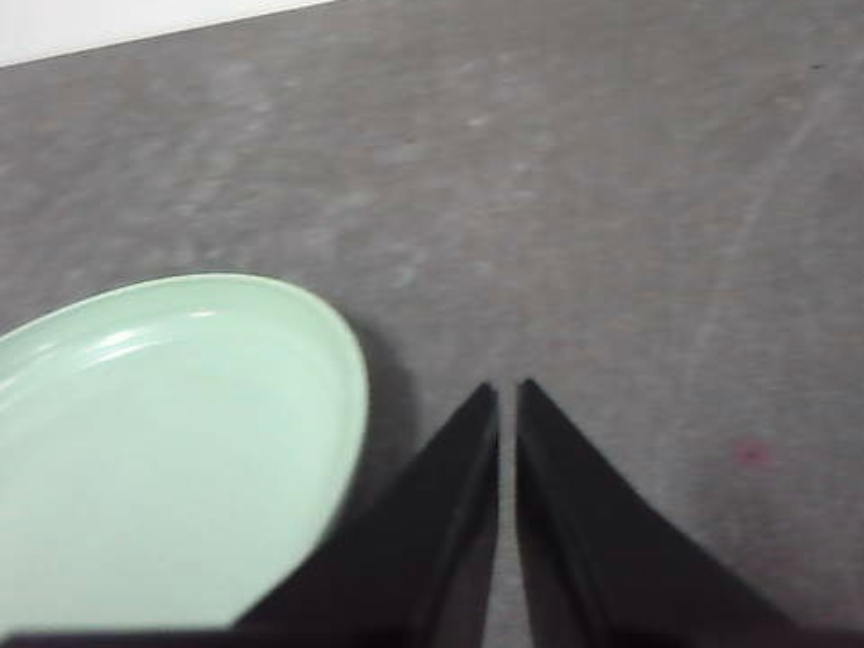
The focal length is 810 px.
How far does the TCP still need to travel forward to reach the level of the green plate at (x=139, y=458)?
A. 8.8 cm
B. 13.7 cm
B

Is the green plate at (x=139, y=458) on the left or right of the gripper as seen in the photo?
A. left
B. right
A

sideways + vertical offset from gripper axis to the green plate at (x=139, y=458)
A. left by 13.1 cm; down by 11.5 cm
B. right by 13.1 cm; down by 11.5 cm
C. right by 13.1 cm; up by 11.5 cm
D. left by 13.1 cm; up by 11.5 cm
A

